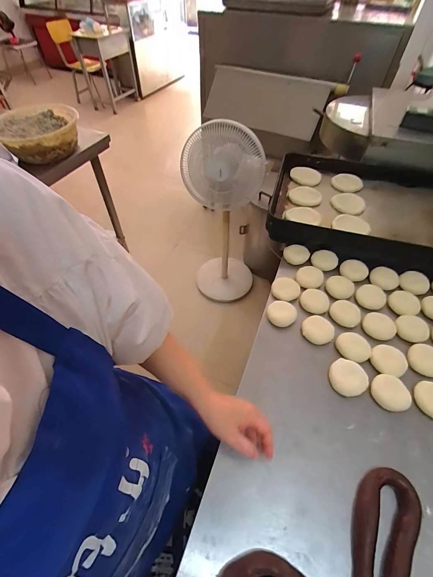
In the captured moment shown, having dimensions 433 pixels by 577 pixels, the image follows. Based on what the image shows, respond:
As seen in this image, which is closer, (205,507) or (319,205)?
(205,507)

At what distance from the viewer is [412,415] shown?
51.1 cm

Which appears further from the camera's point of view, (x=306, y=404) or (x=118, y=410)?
(x=306, y=404)

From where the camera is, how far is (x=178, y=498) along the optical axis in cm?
49.9

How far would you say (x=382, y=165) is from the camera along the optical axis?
37.81 inches

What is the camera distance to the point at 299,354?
0.582 metres

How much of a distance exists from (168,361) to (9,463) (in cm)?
25.6

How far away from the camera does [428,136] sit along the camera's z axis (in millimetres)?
935

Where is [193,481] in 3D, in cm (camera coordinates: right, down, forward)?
(-4.6, 37.6, 52.3)

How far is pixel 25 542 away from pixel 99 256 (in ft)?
0.726

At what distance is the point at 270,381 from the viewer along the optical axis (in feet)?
1.771

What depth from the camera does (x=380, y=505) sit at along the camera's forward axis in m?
0.423

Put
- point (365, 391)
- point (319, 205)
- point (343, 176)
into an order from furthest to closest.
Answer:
point (343, 176) → point (319, 205) → point (365, 391)

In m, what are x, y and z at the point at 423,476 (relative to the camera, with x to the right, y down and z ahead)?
(0.351, 0.318, 0.454)

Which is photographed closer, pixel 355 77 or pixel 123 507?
pixel 123 507

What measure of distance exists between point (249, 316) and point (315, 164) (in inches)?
42.66

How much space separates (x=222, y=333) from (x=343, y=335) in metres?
1.405

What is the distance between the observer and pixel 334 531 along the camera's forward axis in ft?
1.343

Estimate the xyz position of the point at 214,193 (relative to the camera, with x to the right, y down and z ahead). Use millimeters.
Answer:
(-10, -406, 1147)

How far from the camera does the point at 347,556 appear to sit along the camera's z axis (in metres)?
0.393

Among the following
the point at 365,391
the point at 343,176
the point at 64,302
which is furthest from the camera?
the point at 343,176

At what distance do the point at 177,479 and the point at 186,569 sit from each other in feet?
0.424

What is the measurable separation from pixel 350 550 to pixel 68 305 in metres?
0.522
